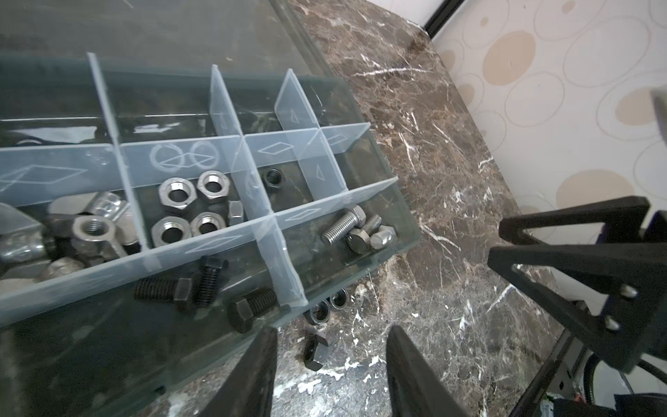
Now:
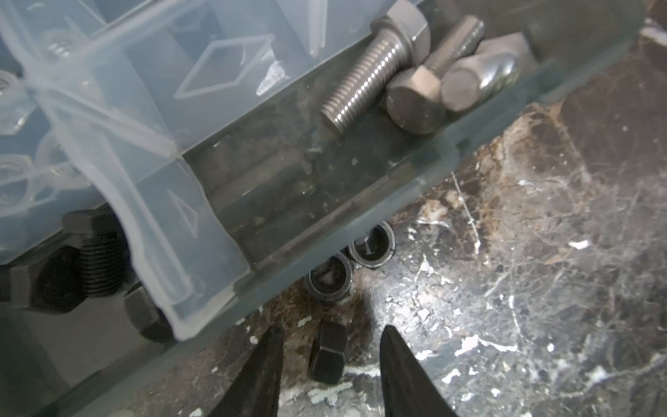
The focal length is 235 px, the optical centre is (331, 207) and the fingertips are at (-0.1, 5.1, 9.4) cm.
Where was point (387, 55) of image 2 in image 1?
[351, 221]
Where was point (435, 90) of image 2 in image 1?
[367, 239]
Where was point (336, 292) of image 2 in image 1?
[323, 320]
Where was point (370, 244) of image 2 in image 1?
[335, 301]
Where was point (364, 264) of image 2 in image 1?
[335, 308]
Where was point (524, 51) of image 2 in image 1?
[394, 233]
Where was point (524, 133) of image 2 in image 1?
[394, 262]
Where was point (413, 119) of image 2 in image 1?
[357, 247]
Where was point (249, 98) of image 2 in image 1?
[296, 222]
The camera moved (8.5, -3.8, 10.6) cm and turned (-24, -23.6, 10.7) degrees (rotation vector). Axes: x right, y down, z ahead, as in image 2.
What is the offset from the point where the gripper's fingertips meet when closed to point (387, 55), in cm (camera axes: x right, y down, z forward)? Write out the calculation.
In image 1: (351, 221)
Lens distortion: small
With the camera's turn undone = (351, 221) rotated by (24, 23.6, -10.7) degrees = (458, 97)
Parallax in x = 458 - 387 = 71 px
Pixels from centre = 458 - 331 = 127 px
Depth = (focal length · move right - pixels from centre · move ahead) / parallax = (235 · 8.5 - 127 · 10.6) / 71 = (1997.5 - 1346.2) / 71 = 651.3 / 71 = 9.2 cm
Right of the camera ≈ 2.2 cm
Down from the camera ≈ -5.6 cm
From the fingertips = (right, down, depth) - fingertips = (2.2, -5.6, 9.2) - (-0.1, 5.1, 9.4) = (2.3, -10.7, -0.2) cm
Would closing now pinch that exact spot? no
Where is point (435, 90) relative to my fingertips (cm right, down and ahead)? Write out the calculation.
In image 1: (367, 239)
Lens distortion: small
With the camera's turn undone = (367, 239) rotated by (24, 23.6, -10.7) degrees = (481, 114)
Parallax in x = 481 - 435 = 46 px
Pixels from centre = 481 - 331 = 150 px
Depth = (focal length · move right - pixels from centre · move ahead) / parallax = (235 · 8.5 - 150 · 10.6) / 46 = (1997.5 - 1590) / 46 = 407.5 / 46 = 8.9 cm
Right of the camera ≈ 4.0 cm
Down from the camera ≈ -4.2 cm
From the fingertips = (right, down, depth) - fingertips = (4.0, -4.2, 8.9) - (-0.1, 5.1, 9.4) = (4.1, -9.3, -0.5) cm
Would closing now pinch that exact spot? no
